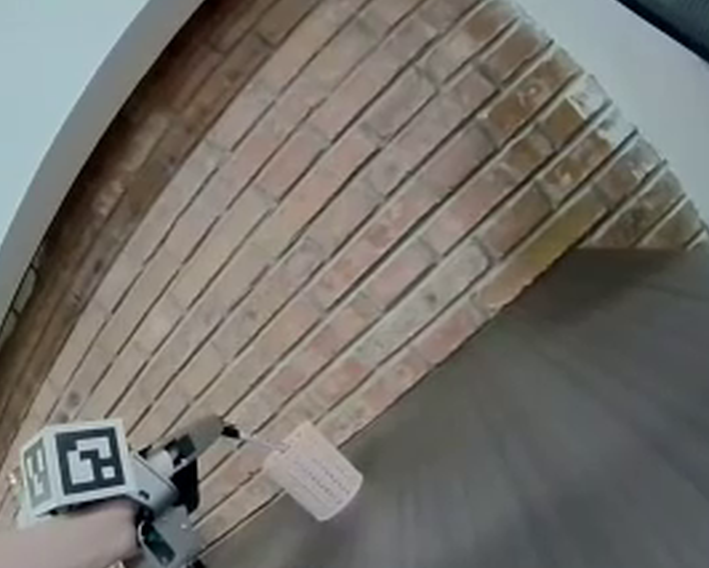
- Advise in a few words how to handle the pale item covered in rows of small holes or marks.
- Grip it gently and keep it steady.
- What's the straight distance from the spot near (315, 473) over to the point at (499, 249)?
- Close to 0.411 m.
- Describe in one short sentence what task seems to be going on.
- Someone seems to be using a hand-held gripper device near a pale, perforated item by a brick wall.
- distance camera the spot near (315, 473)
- It's about 0.431 m away.
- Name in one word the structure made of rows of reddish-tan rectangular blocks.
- Wall
